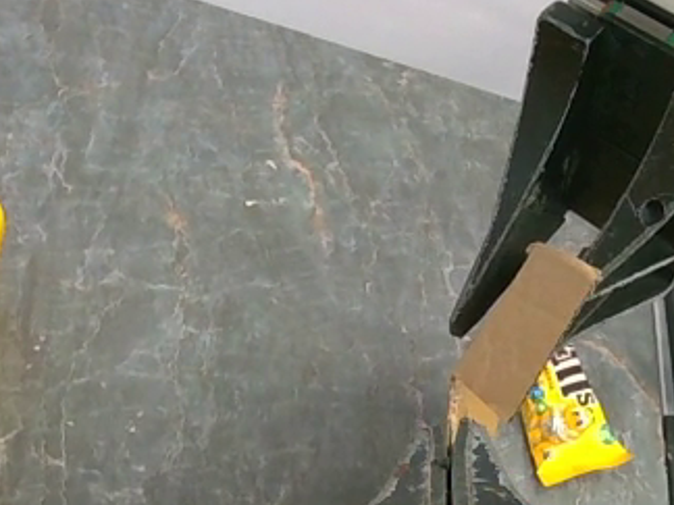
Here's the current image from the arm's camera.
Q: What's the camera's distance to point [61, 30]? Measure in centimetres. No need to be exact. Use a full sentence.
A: The scene depth at point [61, 30] is 71 cm.
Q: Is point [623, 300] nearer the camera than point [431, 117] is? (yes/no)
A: Yes.
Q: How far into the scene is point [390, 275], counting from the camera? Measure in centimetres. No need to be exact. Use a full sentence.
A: The distance between the lens and point [390, 275] is 60 cm.
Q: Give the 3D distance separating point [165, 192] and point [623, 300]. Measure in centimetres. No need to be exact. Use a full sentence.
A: Between point [165, 192] and point [623, 300], the distance is 38 cm.
